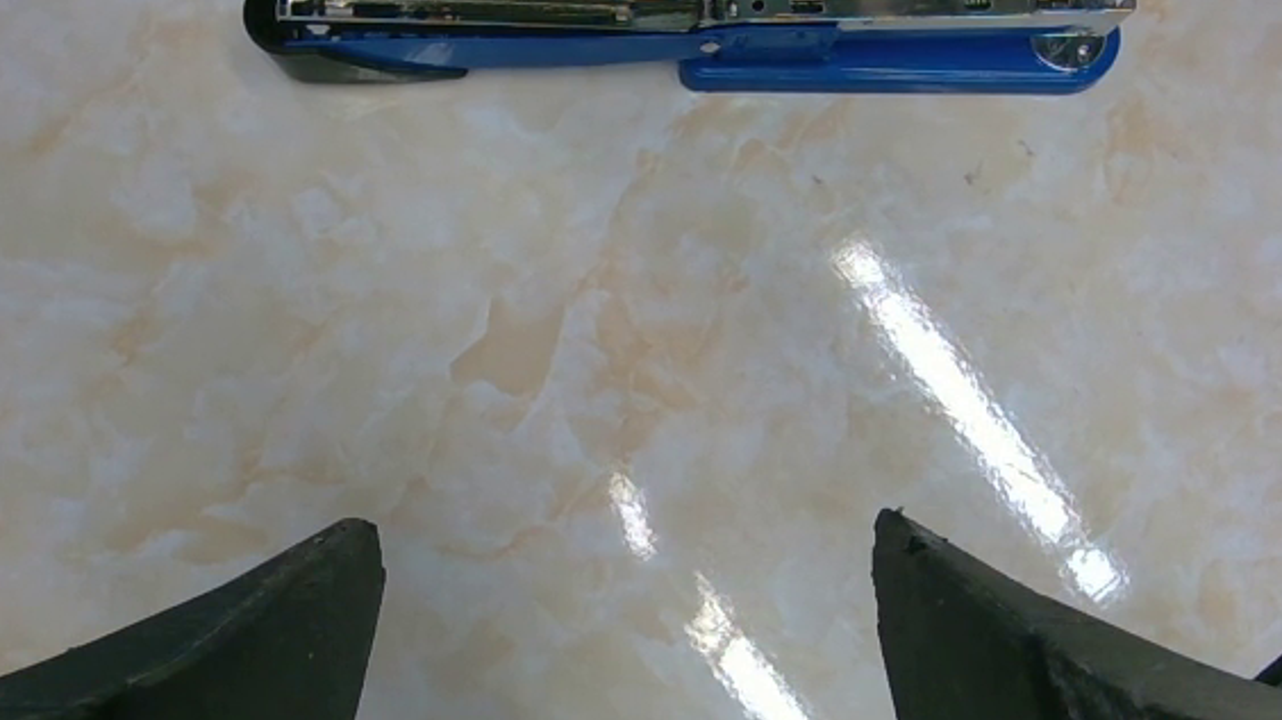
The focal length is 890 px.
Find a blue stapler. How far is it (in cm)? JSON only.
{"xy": [1001, 32], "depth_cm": 29.3}
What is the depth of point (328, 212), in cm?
29.4
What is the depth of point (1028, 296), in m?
0.306
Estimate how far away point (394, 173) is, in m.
0.296
